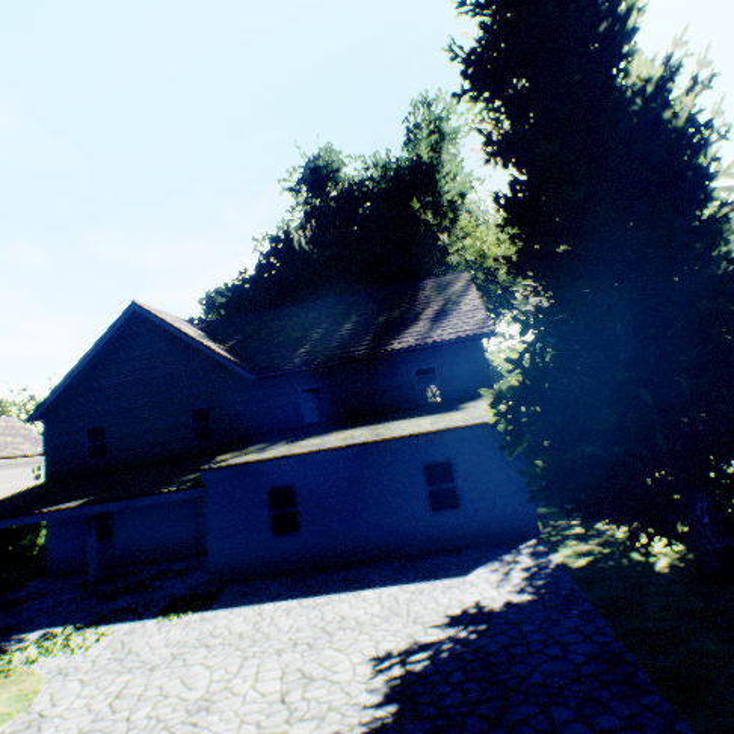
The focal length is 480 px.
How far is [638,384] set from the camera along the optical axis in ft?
28.6

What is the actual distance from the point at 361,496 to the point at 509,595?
6052 millimetres

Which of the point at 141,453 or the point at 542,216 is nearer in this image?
the point at 542,216

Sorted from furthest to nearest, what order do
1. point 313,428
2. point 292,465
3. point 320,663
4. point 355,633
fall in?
1. point 313,428
2. point 292,465
3. point 355,633
4. point 320,663

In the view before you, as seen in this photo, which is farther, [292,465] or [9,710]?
[292,465]

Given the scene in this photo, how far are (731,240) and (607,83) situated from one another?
4149mm

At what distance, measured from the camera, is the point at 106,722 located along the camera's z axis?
8.01 m

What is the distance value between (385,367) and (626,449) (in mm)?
12461

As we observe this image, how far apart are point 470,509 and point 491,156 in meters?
9.93

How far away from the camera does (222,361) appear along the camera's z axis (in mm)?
21439

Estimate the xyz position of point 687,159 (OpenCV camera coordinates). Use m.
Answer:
(6.02, -3.90, 8.61)

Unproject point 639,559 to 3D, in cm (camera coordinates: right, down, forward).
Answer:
(606, 424, 1081)

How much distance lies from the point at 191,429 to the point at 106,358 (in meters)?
5.44

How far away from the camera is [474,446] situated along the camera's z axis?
14.9 m

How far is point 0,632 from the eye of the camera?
1423 centimetres

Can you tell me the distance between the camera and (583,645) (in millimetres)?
7574

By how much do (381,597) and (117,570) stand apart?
1413 cm

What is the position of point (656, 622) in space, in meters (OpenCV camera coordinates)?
(4.63, 4.06, 7.85)

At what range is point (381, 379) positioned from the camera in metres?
20.6

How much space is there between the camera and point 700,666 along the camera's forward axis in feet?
21.2

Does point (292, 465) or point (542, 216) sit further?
point (292, 465)

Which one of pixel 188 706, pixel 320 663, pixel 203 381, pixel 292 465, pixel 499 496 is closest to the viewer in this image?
pixel 188 706

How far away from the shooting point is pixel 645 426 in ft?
28.8
